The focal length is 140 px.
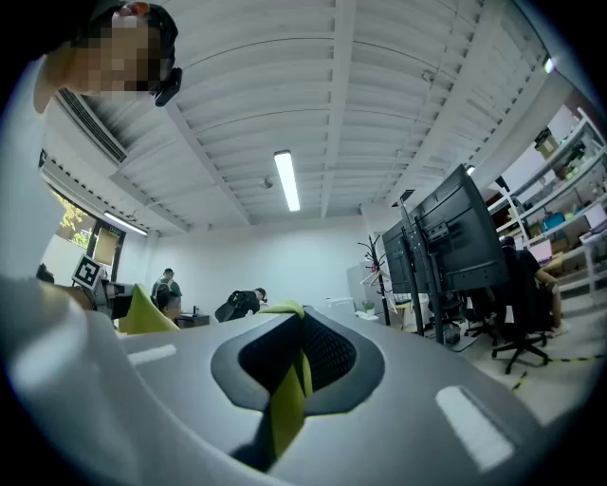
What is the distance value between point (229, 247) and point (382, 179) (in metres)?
3.395

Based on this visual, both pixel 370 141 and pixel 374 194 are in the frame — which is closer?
pixel 370 141

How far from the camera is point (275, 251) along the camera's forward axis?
2.871m

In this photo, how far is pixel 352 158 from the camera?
6.204 ft

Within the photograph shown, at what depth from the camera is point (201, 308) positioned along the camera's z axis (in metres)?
2.427

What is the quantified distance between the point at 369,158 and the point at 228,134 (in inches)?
77.35

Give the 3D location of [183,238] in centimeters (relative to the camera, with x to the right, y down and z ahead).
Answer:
(-308.3, -0.7, 303.0)

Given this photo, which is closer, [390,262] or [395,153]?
[390,262]

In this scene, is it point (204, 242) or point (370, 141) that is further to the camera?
point (204, 242)

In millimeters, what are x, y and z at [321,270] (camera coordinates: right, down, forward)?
(338, 596, 2702)

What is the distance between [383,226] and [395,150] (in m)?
1.521

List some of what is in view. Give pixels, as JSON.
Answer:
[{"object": "cloth", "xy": [290, 389]}]

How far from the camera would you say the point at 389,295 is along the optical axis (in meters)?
2.028

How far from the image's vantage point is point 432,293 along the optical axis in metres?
0.707

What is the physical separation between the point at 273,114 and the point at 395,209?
3002 millimetres

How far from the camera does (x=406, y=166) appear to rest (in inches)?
79.94

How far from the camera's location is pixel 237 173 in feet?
6.349

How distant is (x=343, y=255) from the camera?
2.777 meters
